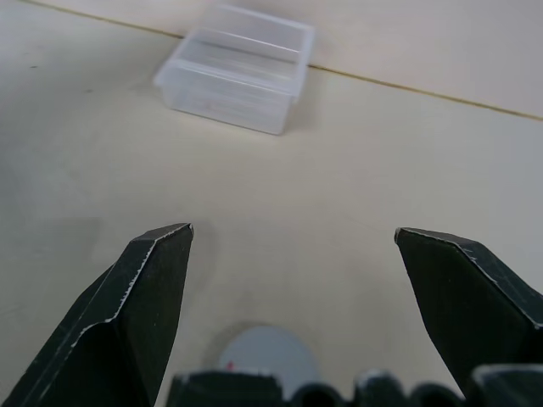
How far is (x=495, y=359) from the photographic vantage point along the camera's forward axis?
0.208 feet

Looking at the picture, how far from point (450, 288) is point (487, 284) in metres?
0.01

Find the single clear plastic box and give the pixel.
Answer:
[237, 78]

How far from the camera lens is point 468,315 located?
7.0 cm

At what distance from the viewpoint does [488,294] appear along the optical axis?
6.5 cm

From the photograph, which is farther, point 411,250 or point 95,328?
point 411,250

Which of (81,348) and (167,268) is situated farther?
(167,268)

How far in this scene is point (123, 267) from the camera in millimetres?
67

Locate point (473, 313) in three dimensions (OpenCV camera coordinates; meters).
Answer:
(0.043, 0.023, 0.069)

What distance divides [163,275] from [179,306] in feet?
0.06

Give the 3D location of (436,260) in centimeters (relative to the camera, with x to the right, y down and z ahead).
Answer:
(4.2, 1.5, 8.2)

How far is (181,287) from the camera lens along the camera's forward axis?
9.3 centimetres

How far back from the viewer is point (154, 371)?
0.226 feet

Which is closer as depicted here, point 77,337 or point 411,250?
point 77,337

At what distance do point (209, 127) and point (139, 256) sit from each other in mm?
188

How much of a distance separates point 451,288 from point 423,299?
0.045ft

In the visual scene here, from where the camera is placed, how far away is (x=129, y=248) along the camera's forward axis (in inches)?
2.88

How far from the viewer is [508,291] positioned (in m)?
0.06
